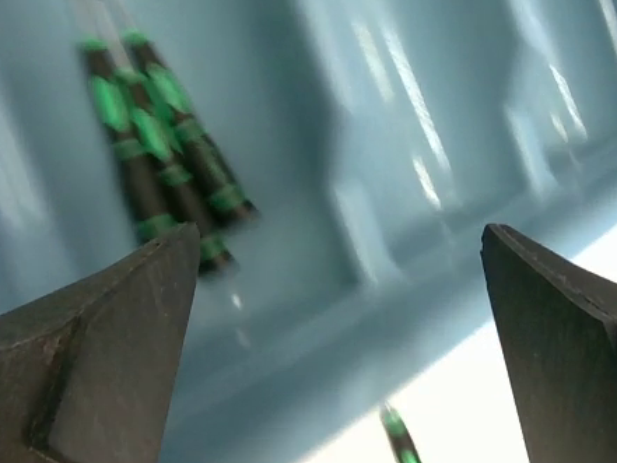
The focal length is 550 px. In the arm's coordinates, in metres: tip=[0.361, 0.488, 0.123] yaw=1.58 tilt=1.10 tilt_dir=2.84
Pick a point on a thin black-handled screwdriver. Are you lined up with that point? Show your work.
Thin black-handled screwdriver: pixel (230, 203)
Where the gripper would land if it went straight down: (208, 244)
Offset right in the image ~ 0.007 m
Offset up in the image ~ 0.018 m
Image right, in the arm's axes = (cos(yaw), sin(yaw)) = (cos(1.58), sin(1.58)) = (-0.009, 1.000)
Image up, in the arm's axes = (-sin(yaw), cos(yaw)) = (-1.000, -0.009)
Move = offset right * image right + offset up * image up = 0.007 * (-0.009, 1.000) + 0.018 * (-1.000, -0.009) = (-0.018, 0.007) m
Target = tip + move = (0.361, 0.488) + (-0.018, 0.007) = (0.343, 0.495) m
Length of the move = sqrt((-0.018)**2 + 0.007**2) = 0.019 m
Lined up (within 0.02 m)? 0.019 < 0.02, so yes
